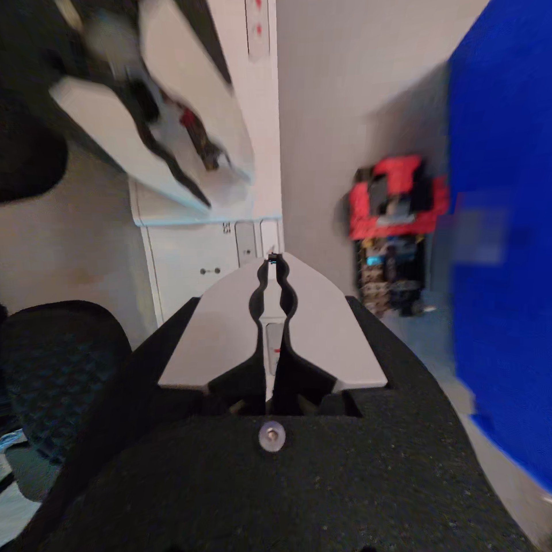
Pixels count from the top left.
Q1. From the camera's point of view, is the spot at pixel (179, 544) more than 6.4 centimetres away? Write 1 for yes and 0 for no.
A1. 0

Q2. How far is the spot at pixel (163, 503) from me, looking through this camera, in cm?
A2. 4.1 centimetres.

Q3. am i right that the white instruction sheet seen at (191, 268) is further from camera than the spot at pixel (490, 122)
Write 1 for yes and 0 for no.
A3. 1

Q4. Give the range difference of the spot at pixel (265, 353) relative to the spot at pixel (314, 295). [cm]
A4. 12.9 centimetres more distance.

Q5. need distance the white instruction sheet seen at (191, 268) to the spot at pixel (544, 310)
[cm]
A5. Around 23.5 centimetres.

